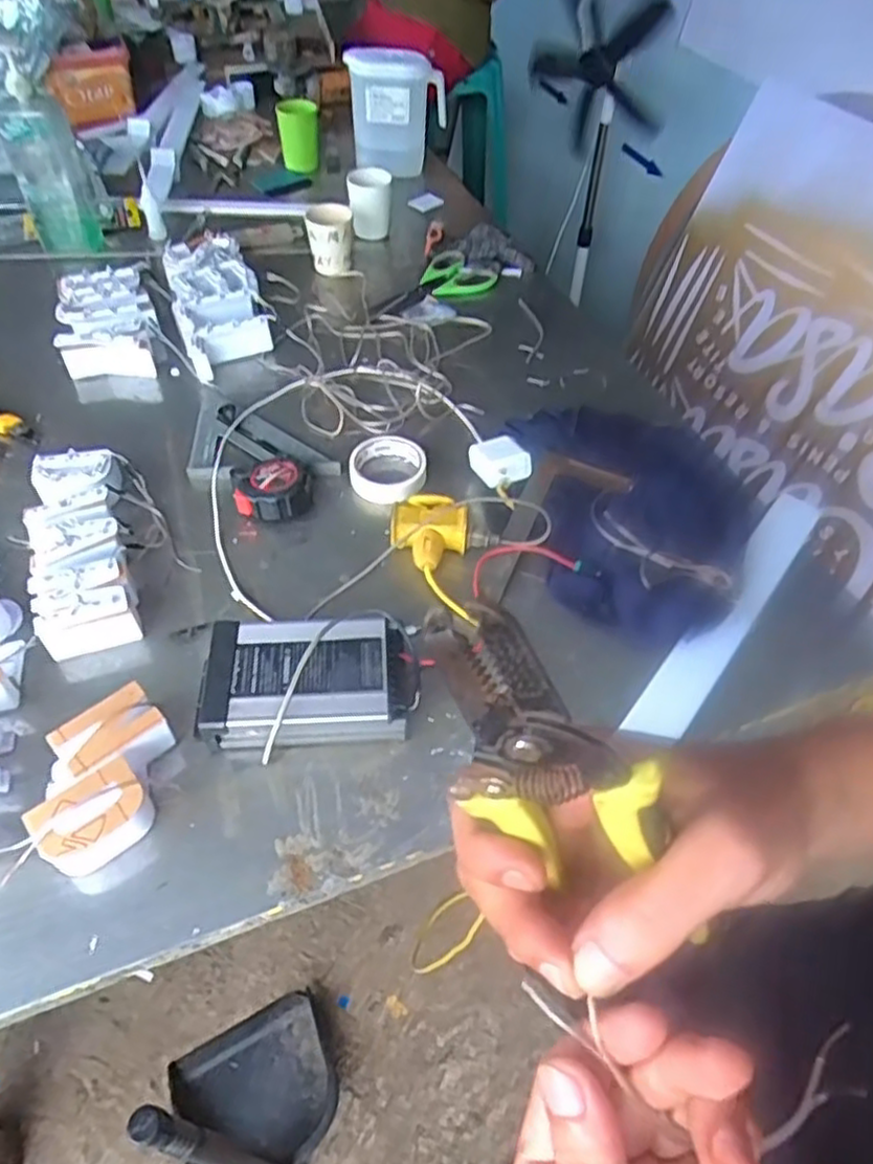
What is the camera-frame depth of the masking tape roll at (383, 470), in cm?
88.9
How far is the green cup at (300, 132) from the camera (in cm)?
152.1
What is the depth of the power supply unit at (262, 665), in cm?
67.5
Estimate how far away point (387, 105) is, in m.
1.428
